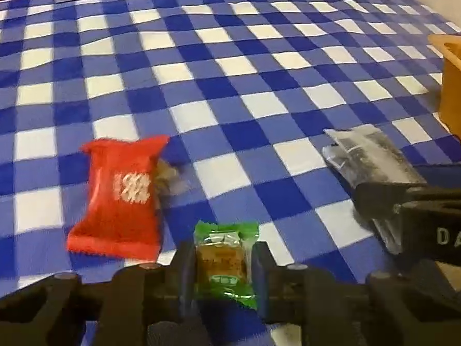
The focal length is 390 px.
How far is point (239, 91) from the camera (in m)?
0.30
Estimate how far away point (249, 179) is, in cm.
23.5
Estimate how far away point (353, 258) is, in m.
0.20
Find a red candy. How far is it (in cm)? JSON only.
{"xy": [119, 225], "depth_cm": 18.4}
